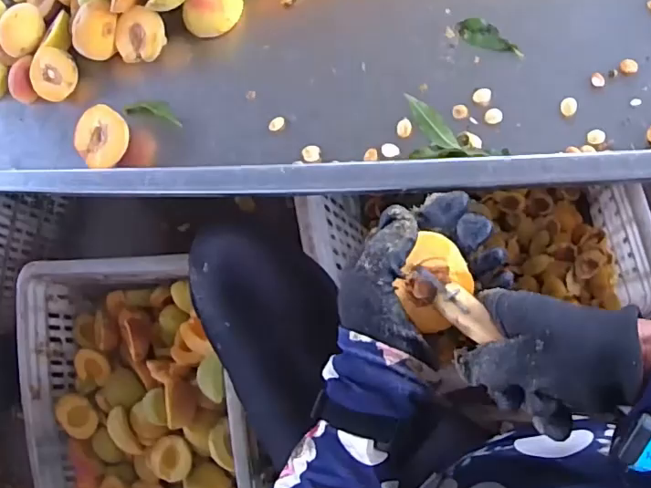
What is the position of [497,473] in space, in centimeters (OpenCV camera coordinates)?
(11.4, 17.3, 37.5)

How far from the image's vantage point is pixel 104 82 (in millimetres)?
580

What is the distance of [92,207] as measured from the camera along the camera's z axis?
3.133ft

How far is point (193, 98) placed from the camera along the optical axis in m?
0.536

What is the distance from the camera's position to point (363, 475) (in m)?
0.346

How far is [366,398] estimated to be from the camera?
35.5cm

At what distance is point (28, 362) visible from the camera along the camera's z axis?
2.284 ft

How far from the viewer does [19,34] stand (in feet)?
1.858

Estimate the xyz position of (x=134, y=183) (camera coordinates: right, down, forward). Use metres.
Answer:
(-0.172, -0.047, 0.479)

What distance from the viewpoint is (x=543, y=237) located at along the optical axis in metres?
0.683

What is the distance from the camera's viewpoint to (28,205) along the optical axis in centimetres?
92.6

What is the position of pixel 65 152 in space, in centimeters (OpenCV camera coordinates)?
(-29.3, -8.4, 57.2)
